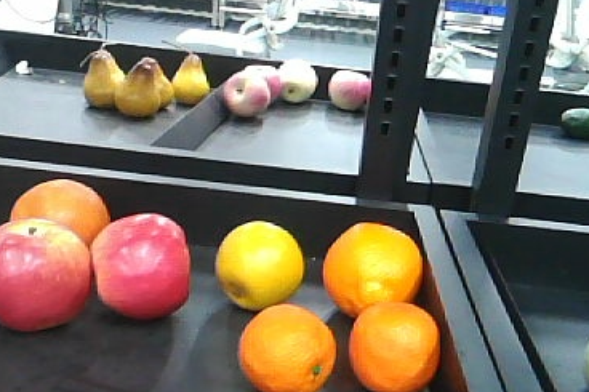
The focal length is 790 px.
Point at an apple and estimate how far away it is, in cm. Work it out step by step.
Location: (32, 263)
Opposite edges: (32, 218), (32, 330)
Apparent size = 330 − 218 = 112 px
Physical size ≈ 9.5 cm
Distance = focal length × physical size ÷ apparent size = 790 × 9.5 ÷ 112 = 67.0 cm
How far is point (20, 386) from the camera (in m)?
0.604
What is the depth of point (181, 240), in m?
0.699
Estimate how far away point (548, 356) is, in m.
0.743
